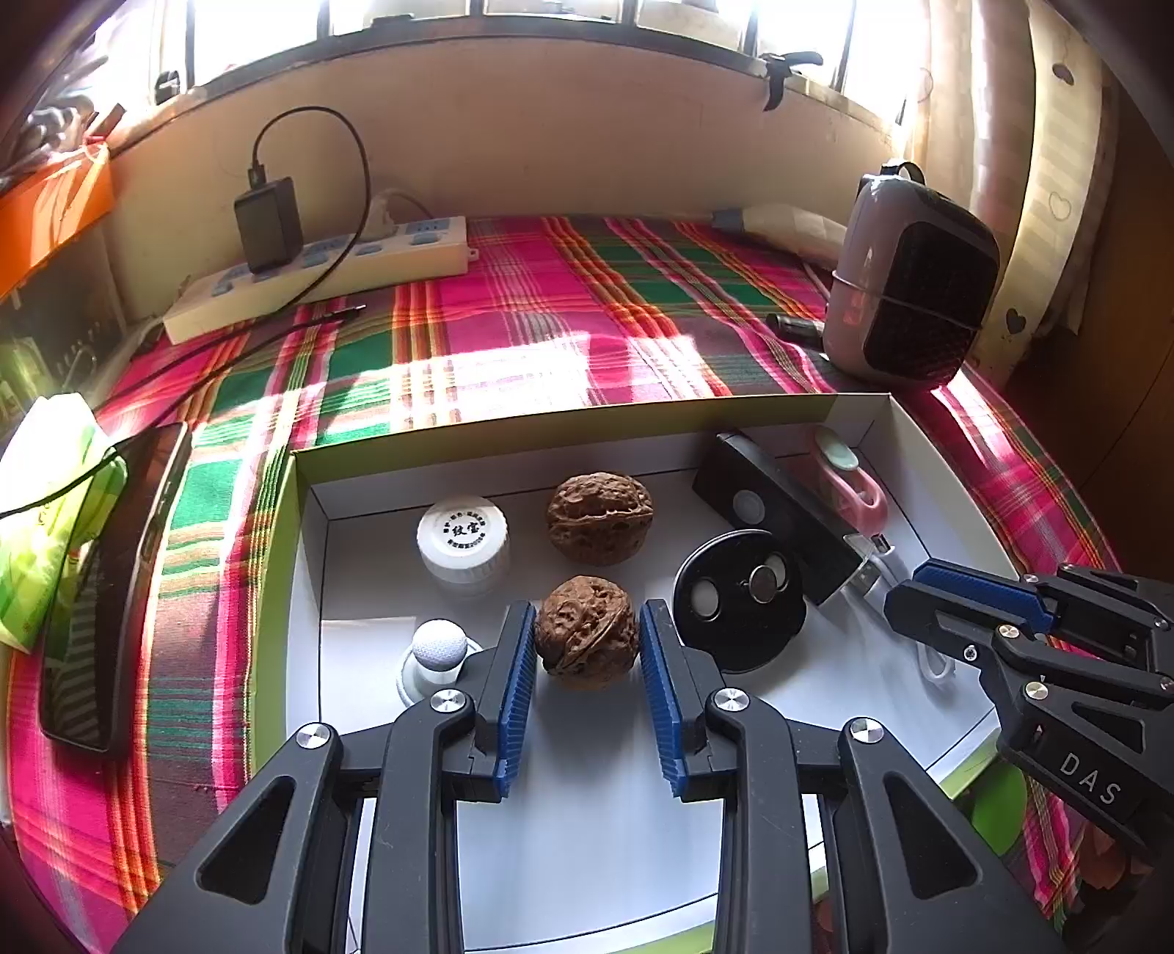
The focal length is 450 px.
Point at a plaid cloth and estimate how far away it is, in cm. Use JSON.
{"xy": [569, 312], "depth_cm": 25.3}
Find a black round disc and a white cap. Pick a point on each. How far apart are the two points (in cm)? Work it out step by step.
Black round disc: at (735, 610), depth ≈ 12.1 cm
White cap: at (462, 534), depth ≈ 12.6 cm
Difference across the image ≈ 8.1 cm
Depth difference = 12.6 - 12.1 = 0.5 cm
Total distance = √(difference across the image² + depth difference²) = √(8.1² + 0.5²) = 8.1 cm
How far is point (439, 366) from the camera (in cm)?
20.8
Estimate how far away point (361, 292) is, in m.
0.264
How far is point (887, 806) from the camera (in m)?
0.046
